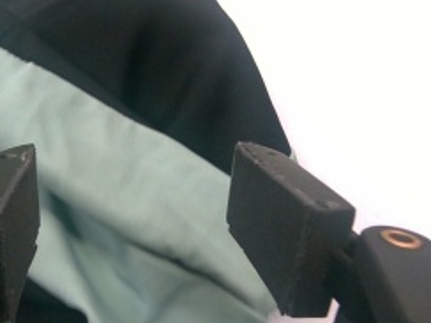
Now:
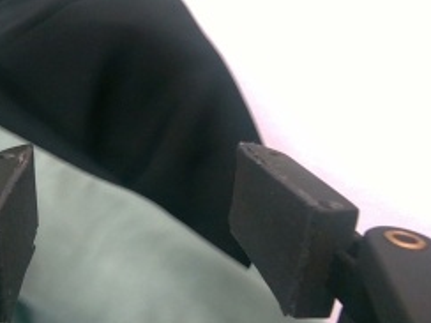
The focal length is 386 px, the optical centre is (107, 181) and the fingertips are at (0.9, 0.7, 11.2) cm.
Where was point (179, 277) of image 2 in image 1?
[206, 202]
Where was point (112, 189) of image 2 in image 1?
[149, 131]
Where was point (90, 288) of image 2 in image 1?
[138, 205]
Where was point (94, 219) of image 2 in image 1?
[137, 153]
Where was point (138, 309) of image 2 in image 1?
[177, 222]
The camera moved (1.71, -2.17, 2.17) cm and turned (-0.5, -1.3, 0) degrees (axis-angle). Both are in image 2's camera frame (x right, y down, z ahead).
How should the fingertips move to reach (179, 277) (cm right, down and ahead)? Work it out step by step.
Match in image 1: (206, 202)
Lens distortion: small
With the camera's turn undone = (206, 202) rotated by (0.5, 1.3, 0) degrees = (215, 199)
Disparity in y = 199 - 277 = -78 px
Pixels from centre = 199 - 181 = 18 px
Depth = (focal length · move down - pixels from centre · move ahead) / disparity = (386 · (-2.17) - 18 · 2.17) / (-78) = (-837.62 - 39.06) / (-78) = -876.68 / (-78) = 11.2 cm
Right of the camera = (x - centre x) · depth / focal length = (179 - 107) · 11.2 / 386 = 2.1 cm
Down from the camera = (y - centre y) · depth / focal length = (277 - 181) · 11.2 / 386 = 2.8 cm
Offset = (right, down, depth) - fingertips = (2.1, 2.8, 11.2) - (0.9, 0.7, 11.2) = (1.2, 2.1, 0.0) cm
Between the fingers? no
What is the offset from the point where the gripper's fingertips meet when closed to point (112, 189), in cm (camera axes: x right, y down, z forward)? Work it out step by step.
Match in image 1: (149, 131)
Lens distortion: small
With the camera's turn undone = (149, 131) rotated by (0.5, 1.3, 0) degrees = (158, 127)
Disparity in y = 127 - 189 = -62 px
Pixels from centre = 127 - 181 = -54 px
Depth = (focal length · move down - pixels from centre · move ahead) / disparity = (386 · (-2.17) - (-54) · 2.17) / (-62) = (-837.62 - (-117.18)) / (-62) = -720.44 / (-62) = 11.6 cm
Right of the camera = (x - centre x) · depth / focal length = (112 - 107) · 11.6 / 386 = 0.2 cm
Down from the camera = (y - centre y) · depth / focal length = (189 - 181) · 11.6 / 386 = 0.2 cm
Offset = (right, down, depth) - fingertips = (0.2, 0.2, 11.6) - (0.9, 0.7, 11.2) = (-0.7, -0.5, 0.4) cm
Between the fingers? yes
